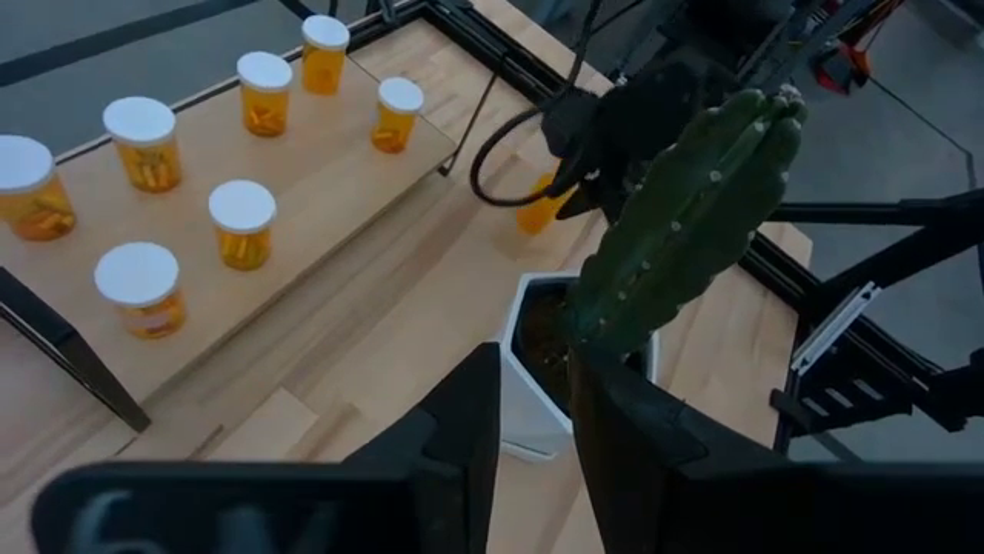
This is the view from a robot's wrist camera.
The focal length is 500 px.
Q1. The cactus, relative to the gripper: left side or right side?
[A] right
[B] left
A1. A

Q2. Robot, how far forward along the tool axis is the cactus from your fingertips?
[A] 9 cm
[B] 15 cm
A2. B

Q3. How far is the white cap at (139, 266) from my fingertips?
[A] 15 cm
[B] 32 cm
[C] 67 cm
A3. B

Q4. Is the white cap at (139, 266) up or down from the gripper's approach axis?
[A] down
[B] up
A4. A

